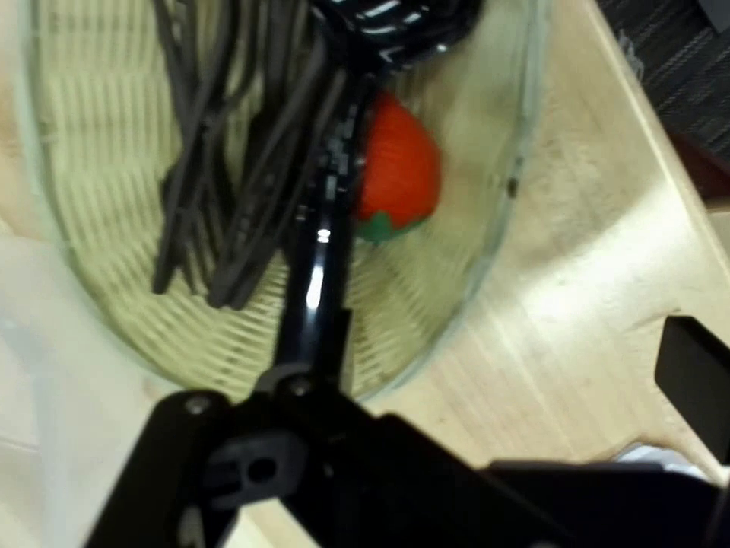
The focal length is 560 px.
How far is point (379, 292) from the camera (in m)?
0.222
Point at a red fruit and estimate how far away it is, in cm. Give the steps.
Position in the image: (403, 167)
Opposite edges: (395, 234), (410, 112)
Apparent span = sqrt((410 - 395)**2 + (234 - 112)**2) = 123 px
Physical span ~ 4.2 cm
Depth = focal length * physical span / apparent span = 560 * 4.2 / 123 = 19.1 cm
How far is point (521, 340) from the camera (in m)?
0.244
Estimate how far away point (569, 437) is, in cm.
25.5
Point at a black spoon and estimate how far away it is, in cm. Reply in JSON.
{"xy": [334, 190], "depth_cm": 18.1}
